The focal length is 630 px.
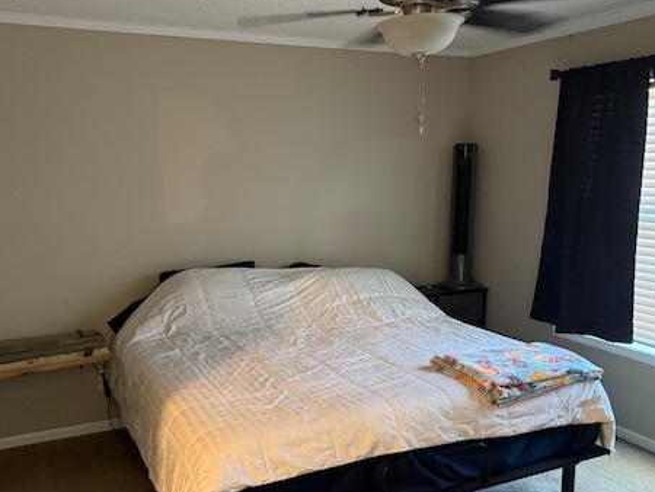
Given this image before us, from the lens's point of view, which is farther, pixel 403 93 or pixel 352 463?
pixel 403 93

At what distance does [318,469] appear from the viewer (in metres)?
2.12

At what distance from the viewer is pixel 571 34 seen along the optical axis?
3.73 metres

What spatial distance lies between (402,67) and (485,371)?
252 centimetres

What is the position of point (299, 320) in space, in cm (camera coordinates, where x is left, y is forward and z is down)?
(16, 353, 43)

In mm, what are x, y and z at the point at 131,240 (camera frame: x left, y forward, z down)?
(1138, 3641, -27)

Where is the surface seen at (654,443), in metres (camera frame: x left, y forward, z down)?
(-1.77, 3.35, 1.07)

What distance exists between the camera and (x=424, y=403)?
237 centimetres

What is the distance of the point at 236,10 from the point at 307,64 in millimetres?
852

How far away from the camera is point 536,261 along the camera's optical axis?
160 inches

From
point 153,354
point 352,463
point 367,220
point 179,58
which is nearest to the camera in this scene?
point 352,463

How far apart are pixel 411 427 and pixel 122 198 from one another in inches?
86.0

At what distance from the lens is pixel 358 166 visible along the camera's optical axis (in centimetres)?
427

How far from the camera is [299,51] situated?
4.01 metres

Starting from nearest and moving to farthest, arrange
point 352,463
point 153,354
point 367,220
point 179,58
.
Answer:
point 352,463 < point 153,354 < point 179,58 < point 367,220

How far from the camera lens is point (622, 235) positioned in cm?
339

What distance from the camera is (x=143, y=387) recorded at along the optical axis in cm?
270

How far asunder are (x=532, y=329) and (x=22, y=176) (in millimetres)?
3220

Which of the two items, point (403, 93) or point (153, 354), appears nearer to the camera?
point (153, 354)

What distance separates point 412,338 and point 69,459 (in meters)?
1.94

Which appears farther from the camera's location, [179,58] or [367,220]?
[367,220]

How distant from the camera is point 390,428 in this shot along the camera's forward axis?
2266 millimetres

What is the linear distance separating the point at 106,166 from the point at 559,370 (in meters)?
2.60
